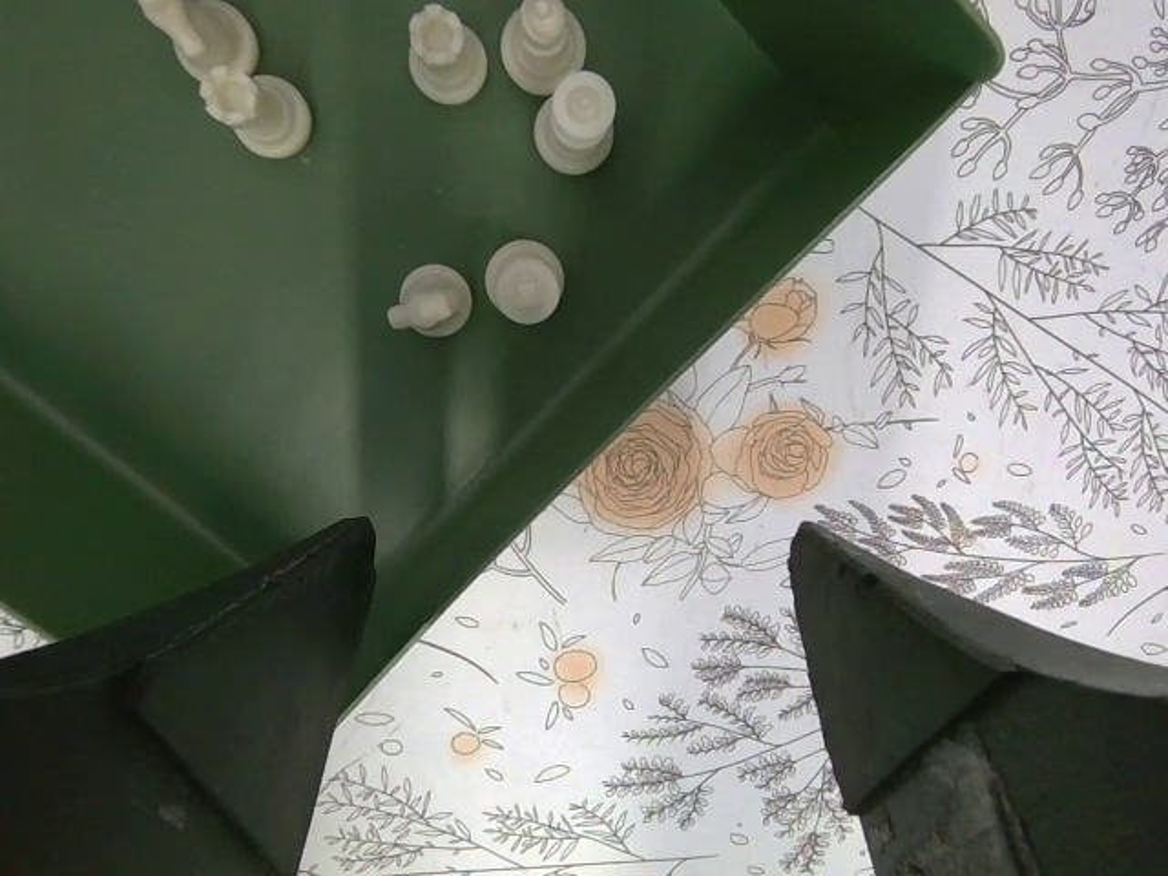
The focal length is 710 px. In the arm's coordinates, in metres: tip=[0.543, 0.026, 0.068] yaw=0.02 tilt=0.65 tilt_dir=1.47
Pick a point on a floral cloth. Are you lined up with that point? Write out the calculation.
Floral cloth: at (942, 393)
Spot straight below the gripper: (562, 474)
Error right in the picture ≈ 0.107 m
Error up in the picture ≈ 0.023 m
Picture right, in the arm's axes = (cos(yaw), sin(yaw)) = (cos(0.02), sin(0.02)) = (1.000, 0.020)
Picture up, in the arm's axes = (-sin(yaw), cos(yaw)) = (-0.020, 1.000)
Move = error right × picture right + error up × picture up = 0.107 × (1.000, 0.020) + 0.023 × (-0.020, 1.000) = (0.107, 0.025) m
New position = tip + move = (0.543, 0.026) + (0.107, 0.025) = (0.650, 0.051) m
Length of the move = √(0.107² + 0.025²) = 0.110 m
Lined up (within 0.02 m)? 0.110 ≥ 0.02, so no
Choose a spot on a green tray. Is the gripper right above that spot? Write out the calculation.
Green tray: at (212, 396)
Spot straight below the gripper: (562, 474)
Error right in the picture ≈ -0.092 m
Error up in the picture ≈ 0.022 m
Picture right, in the arm's axes = (cos(yaw), sin(yaw)) = (cos(0.02), sin(0.02)) = (1.000, 0.020)
Picture up, in the arm's axes = (-sin(yaw), cos(yaw)) = (-0.020, 1.000)
Move = error right × picture right + error up × picture up = -0.092 × (1.000, 0.020) + 0.022 × (-0.020, 1.000) = (-0.092, 0.020) m
New position = tip + move = (0.543, 0.026) + (-0.092, 0.020) = (0.451, 0.046) m
Length of the move = √((-0.092)² + 0.020²) = 0.094 m
Lined up (within 0.02 m)? 0.094 ≥ 0.02, so no
